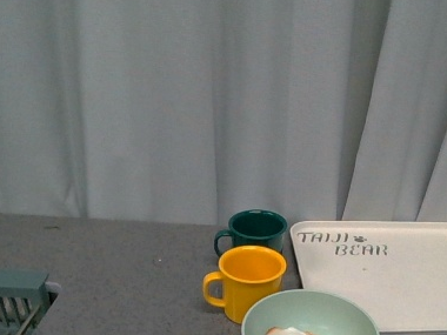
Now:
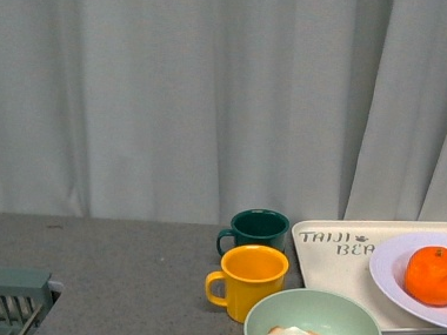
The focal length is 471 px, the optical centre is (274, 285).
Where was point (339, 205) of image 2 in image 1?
[337, 205]
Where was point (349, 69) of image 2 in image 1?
[347, 70]
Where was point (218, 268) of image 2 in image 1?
[215, 269]
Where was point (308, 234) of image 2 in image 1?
[307, 234]
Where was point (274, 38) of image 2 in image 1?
[272, 38]
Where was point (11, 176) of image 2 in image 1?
[8, 177]
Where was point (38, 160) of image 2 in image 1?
[35, 160]
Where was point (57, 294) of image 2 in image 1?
[54, 295]
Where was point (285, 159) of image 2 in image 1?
[283, 159]
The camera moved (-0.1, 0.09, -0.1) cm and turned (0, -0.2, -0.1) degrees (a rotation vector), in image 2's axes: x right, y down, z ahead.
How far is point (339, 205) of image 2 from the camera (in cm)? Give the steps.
Same point in image 1: (337, 205)
Lens distortion: small
Corrected for the turn = (337, 205) rotated by (0, 0.2, 0.1) degrees = (339, 205)
Parallax in x = 339 − 339 = 0 px, too small to triangulate
Depth ≈ 73.6 cm
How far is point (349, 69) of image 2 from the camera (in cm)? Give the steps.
Same point in image 1: (347, 70)
Lens distortion: small
Corrected for the turn = (347, 70) rotated by (0, 0.2, 0.1) degrees = (349, 70)
Parallax in y = 70 − 69 = 1 px, too small to triangulate
Depth ≈ 61.7 cm
